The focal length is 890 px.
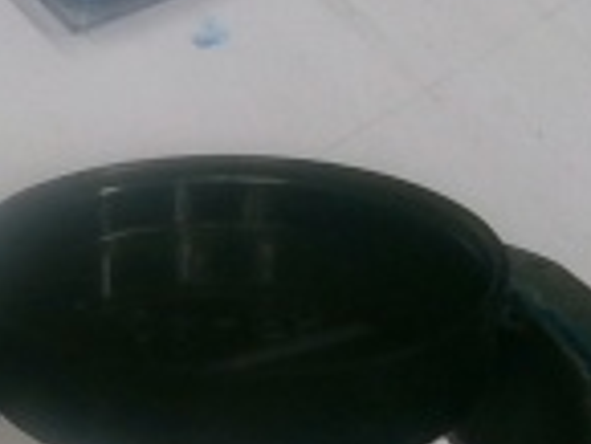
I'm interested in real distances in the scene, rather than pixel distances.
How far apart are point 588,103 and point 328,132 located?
95 mm

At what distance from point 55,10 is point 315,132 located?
0.247 feet

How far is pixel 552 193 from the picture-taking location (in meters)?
0.258

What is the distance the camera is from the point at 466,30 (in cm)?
29.2

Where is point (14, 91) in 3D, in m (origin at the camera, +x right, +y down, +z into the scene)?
(-0.068, -0.032, 0.208)

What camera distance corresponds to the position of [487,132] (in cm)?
26.4

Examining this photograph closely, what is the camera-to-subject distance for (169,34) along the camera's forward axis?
0.787 feet

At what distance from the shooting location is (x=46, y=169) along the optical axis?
0.648ft

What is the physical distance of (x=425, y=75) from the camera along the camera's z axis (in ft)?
0.886

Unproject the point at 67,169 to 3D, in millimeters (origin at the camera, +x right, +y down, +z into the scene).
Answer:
(-53, -12, 200)

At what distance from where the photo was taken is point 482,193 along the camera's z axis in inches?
9.72

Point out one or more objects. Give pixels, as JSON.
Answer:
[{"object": "round cap", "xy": [238, 323]}]

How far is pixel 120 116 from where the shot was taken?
216 mm
